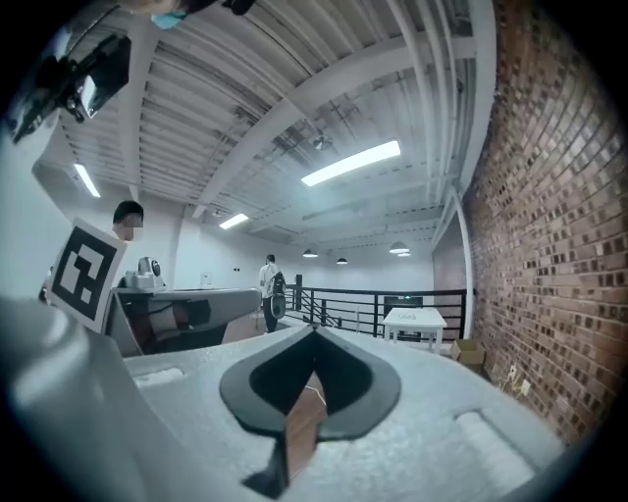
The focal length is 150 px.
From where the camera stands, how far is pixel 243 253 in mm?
4833

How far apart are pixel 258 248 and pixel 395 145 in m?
5.19

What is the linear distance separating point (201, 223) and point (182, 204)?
783 millimetres

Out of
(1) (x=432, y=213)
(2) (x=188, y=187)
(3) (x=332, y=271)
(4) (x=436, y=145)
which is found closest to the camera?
(4) (x=436, y=145)

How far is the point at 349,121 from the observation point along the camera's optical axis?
4.811 ft

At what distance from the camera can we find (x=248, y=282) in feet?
16.04

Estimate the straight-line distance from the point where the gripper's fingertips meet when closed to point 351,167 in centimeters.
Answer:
178.4

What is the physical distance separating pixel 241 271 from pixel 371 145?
4970mm

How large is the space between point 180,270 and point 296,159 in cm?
396.7

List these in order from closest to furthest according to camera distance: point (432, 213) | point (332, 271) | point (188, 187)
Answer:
point (188, 187), point (432, 213), point (332, 271)

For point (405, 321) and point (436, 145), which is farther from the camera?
point (436, 145)

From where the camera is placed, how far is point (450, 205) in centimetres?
236.9

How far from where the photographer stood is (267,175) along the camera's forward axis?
252.8 cm

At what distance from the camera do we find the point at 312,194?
325.5 cm

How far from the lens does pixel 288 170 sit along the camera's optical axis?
2426 millimetres

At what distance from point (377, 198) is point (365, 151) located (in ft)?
7.24

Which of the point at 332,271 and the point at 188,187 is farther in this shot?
the point at 332,271

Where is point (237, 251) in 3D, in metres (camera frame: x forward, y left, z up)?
(4.660, 2.654, -0.011)

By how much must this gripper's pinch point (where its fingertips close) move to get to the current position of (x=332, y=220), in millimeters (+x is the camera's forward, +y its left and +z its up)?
(3716, -419, 870)

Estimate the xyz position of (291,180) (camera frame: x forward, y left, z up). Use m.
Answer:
(2.742, 0.485, 1.392)

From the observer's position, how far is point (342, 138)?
1.76m

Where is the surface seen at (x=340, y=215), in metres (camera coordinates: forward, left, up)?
(3.534, -0.599, 0.881)

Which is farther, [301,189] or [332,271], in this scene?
[332,271]

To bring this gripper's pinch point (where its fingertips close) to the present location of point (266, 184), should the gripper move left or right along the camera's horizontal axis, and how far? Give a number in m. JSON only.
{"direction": "left", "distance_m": 1.034}

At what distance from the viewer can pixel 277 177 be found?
2.63 meters

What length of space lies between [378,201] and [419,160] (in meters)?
1.39

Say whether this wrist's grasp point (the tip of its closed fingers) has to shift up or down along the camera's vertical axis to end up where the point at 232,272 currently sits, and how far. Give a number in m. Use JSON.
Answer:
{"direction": "down", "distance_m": 0.631}
